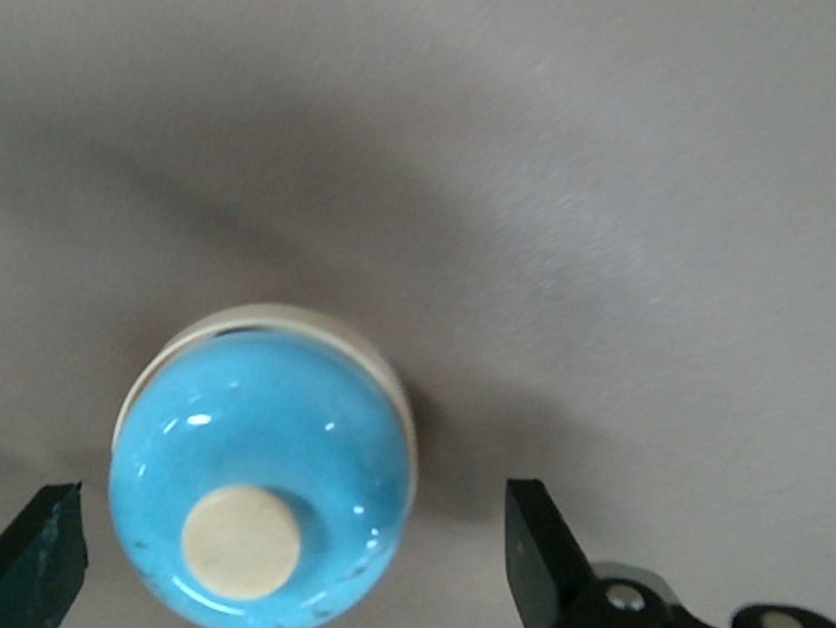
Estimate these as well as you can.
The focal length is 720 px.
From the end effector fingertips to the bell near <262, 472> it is 1.6 inches.
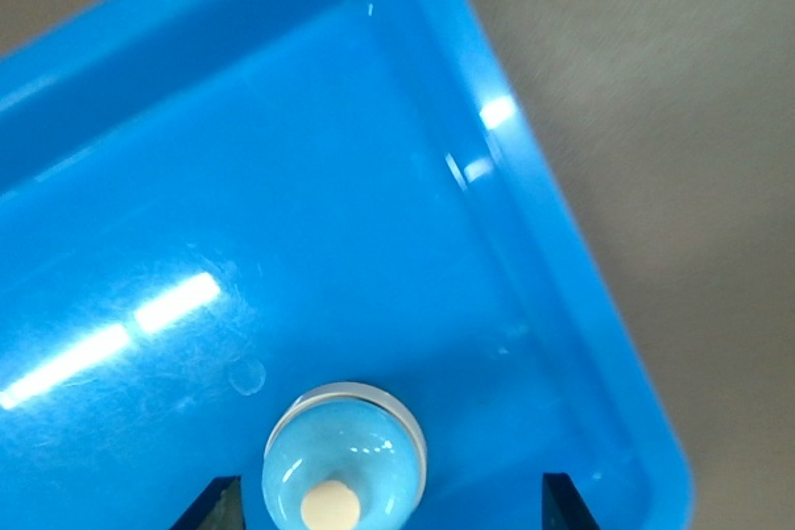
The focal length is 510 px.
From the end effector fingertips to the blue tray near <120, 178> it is 6.2 inches.
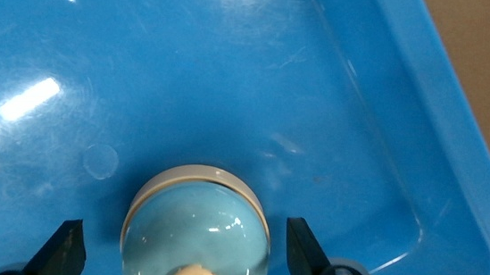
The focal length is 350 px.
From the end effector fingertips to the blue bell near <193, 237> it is 1.7 inches.
